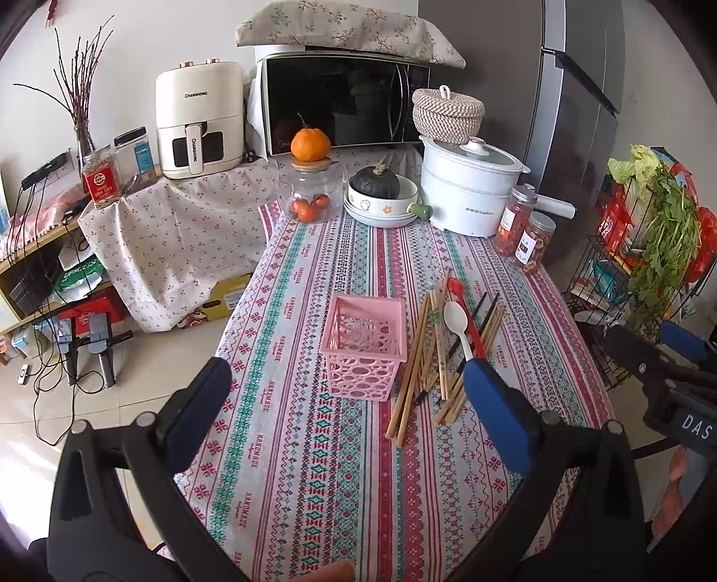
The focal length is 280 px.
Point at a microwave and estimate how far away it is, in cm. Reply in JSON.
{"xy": [352, 96], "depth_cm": 56.2}
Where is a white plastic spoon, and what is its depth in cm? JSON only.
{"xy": [456, 320], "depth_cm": 37.7}
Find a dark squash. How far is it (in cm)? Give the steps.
Pixel: (377, 180)
Edges: (352, 176), (399, 184)
Apparent span = √((399 − 352)² + (184 − 176)²) = 48 px
True span ≈ 9.8 cm
Distance = focal length × true span ÷ apparent span = 280 × 9.8 ÷ 48 = 57.2 cm
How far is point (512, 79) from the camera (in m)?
0.499
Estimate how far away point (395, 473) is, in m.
0.229
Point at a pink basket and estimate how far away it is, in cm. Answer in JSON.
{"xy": [364, 342], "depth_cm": 32.7}
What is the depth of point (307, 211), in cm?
56.1
